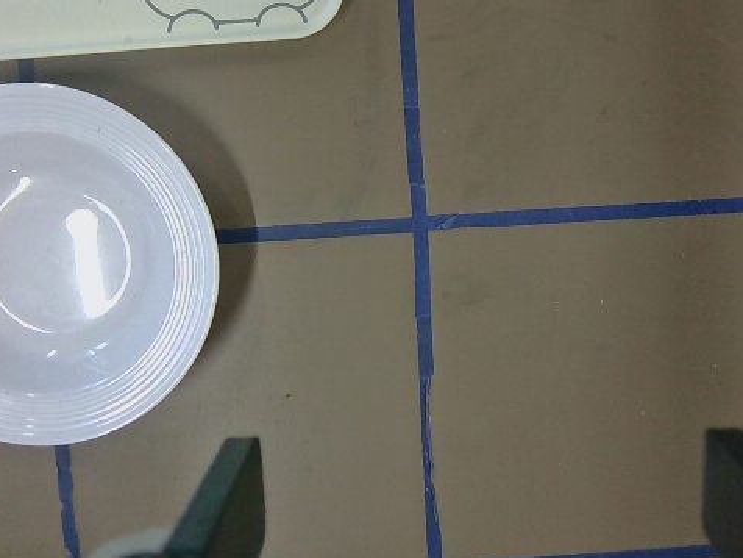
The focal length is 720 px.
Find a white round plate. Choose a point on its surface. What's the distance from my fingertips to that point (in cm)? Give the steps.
Where the fingertips would meet: at (479, 454), depth ~ 16.0 cm
White round plate: at (69, 243), depth ~ 46.5 cm
Ahead = object depth - fingertip depth = 46.5 - 16.0 = 30.5 cm
Right of the fingertips ~ -24.4 cm
Down from the fingertips ~ -2.1 cm
Distance = sqrt(ahead**2 + right**2 + down**2) = sqrt(30.5**2 + (-24.4)**2 + (-2.1)**2) = 39.1 cm
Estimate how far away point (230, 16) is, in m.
0.459
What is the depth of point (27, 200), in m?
0.461
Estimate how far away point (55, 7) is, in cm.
45.5
